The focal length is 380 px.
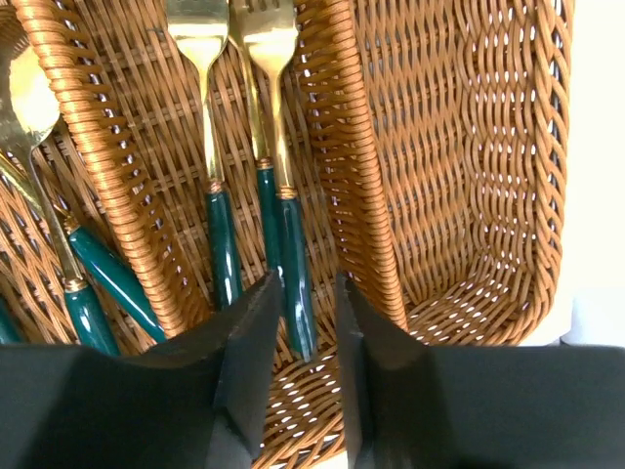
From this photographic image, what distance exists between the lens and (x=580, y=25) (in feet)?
0.805

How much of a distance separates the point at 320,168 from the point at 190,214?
0.066 m

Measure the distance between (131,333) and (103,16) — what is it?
13.6 centimetres

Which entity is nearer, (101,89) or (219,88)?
(101,89)

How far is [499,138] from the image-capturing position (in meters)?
0.201

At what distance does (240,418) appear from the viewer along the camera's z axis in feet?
0.338

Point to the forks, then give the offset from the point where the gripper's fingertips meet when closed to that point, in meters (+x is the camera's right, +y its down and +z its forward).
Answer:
[275, 108], offset (-0.014, -0.073, 0.020)

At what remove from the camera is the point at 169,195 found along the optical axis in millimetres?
171

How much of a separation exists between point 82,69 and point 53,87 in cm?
1.3

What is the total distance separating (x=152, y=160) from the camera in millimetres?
164

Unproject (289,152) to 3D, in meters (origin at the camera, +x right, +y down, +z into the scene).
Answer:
(-0.015, -0.038, 0.184)

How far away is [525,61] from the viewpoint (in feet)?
0.565

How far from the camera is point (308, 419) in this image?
189 millimetres

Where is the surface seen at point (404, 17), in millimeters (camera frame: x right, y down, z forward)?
(41, -105, 187)

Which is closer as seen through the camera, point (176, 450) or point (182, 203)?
point (176, 450)

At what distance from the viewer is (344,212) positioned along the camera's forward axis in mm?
190

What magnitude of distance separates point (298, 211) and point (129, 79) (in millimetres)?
89

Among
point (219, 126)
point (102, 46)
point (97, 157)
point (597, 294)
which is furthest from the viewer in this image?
point (597, 294)

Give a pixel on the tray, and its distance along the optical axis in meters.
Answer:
[342, 147], 0.157 meters
